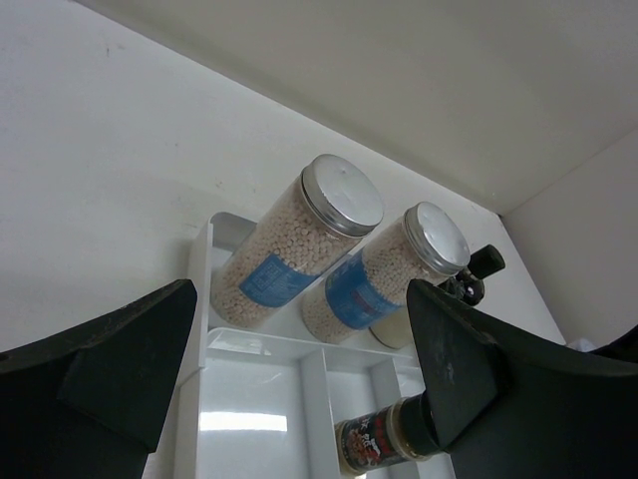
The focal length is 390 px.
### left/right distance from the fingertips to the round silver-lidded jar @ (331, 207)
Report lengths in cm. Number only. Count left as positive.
-1.6

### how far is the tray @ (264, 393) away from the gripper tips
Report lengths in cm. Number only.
17.9

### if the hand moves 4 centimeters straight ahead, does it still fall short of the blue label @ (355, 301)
Yes

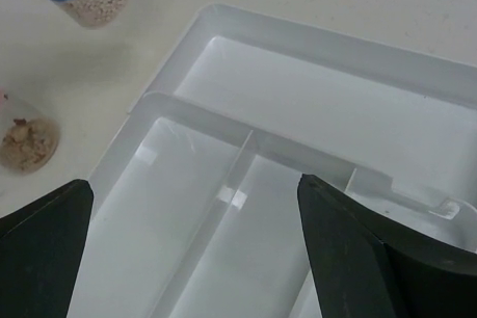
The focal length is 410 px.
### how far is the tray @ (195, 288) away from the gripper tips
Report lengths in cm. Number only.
17.5

